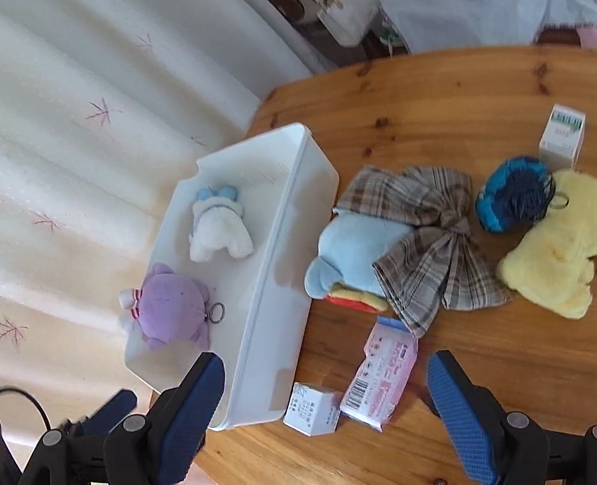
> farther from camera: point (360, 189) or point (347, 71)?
point (347, 71)
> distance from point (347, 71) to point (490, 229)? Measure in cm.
37.7 cm
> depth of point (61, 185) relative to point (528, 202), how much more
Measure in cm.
19.7 cm
